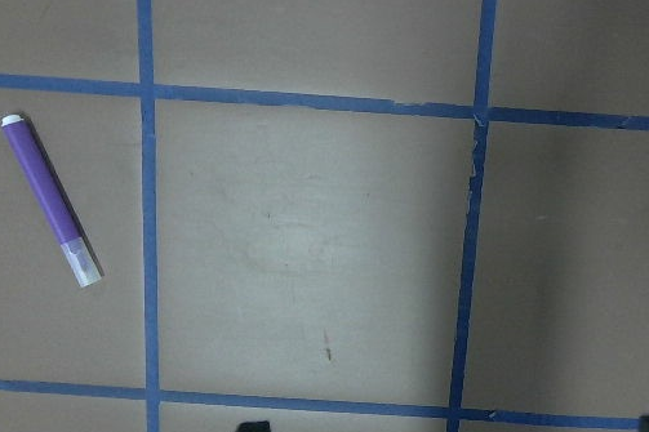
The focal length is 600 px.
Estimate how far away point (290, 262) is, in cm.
45.5
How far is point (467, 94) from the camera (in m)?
0.43
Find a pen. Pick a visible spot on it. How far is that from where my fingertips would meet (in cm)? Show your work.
Where the fingertips would meet: pixel (451, 430), depth ≈ 16.0 cm
Pen: pixel (50, 203), depth ≈ 43.6 cm
Forward = object depth - fingertip depth = 43.6 - 16.0 = 27.6 cm
Right of the fingertips ≈ -27.1 cm
Down from the fingertips ≈ -6.7 cm
Total distance = sqrt(forward^2 + right^2 + down^2) = sqrt(27.6^2 + (-27.1)^2 + (-6.7)^2) = 39.3 cm
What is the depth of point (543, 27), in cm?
42.0
